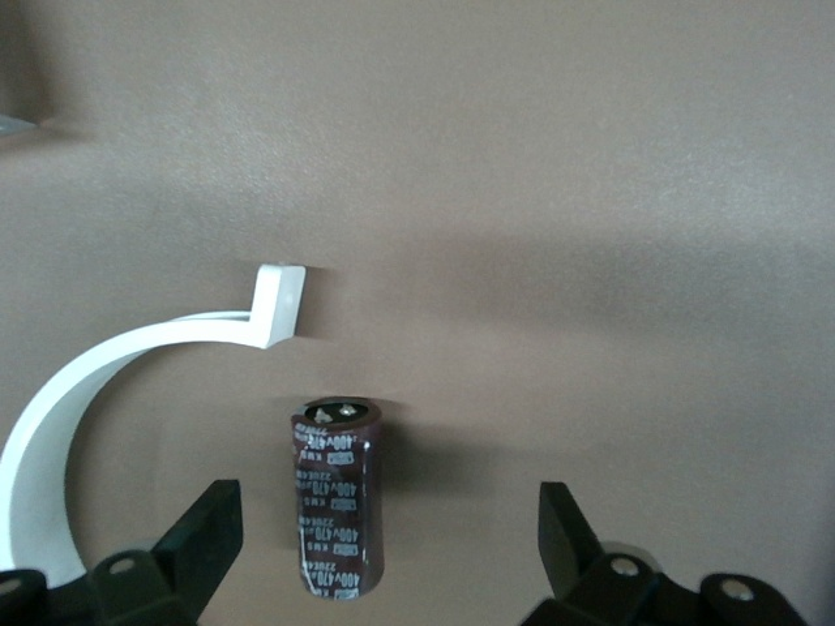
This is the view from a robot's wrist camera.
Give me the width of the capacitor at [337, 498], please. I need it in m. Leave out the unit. 0.027
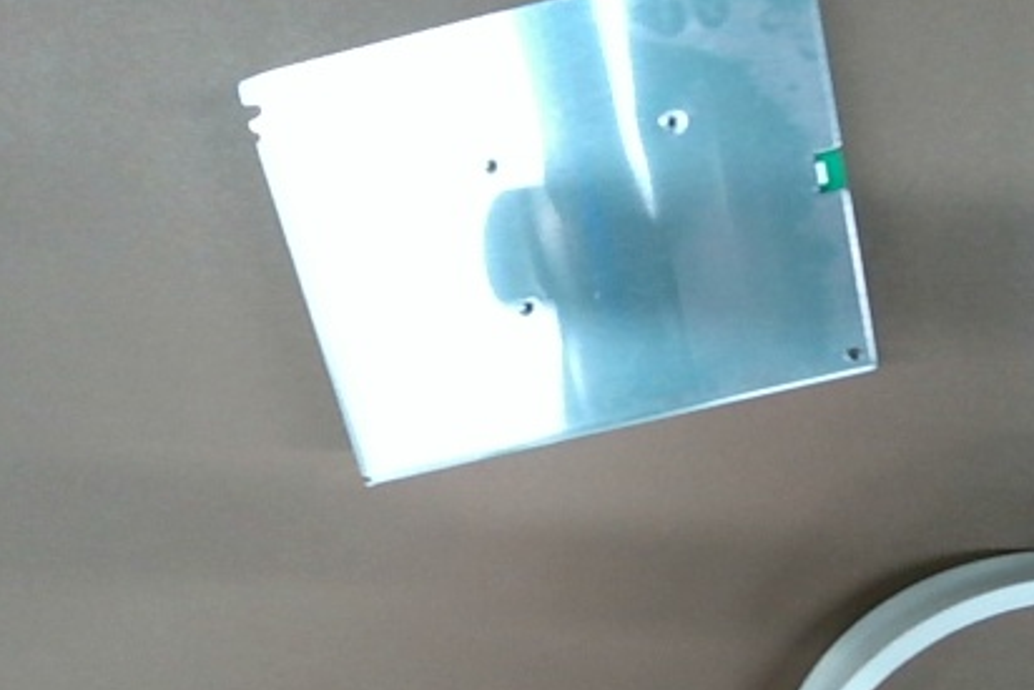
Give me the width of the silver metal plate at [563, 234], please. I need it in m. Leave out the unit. 0.129
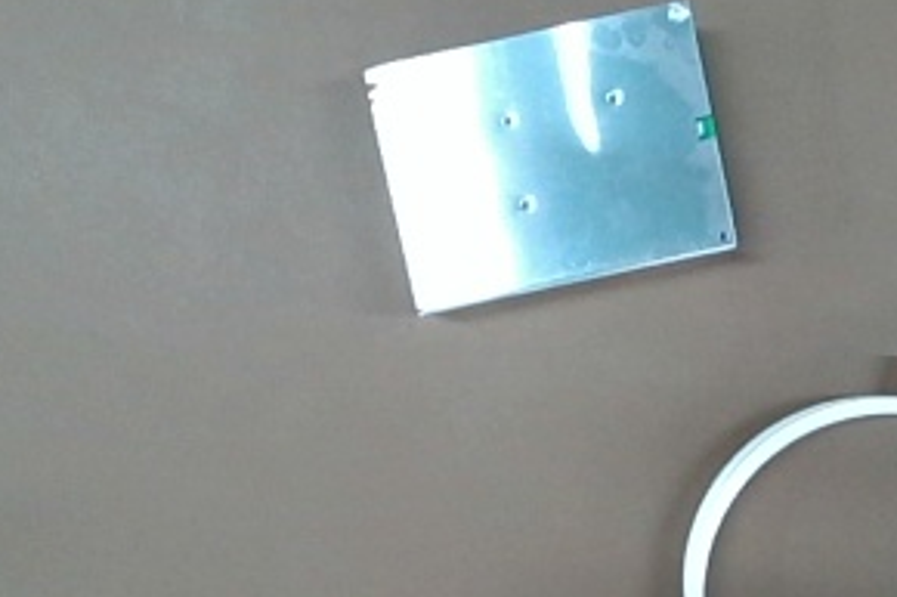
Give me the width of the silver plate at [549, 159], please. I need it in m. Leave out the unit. 0.132
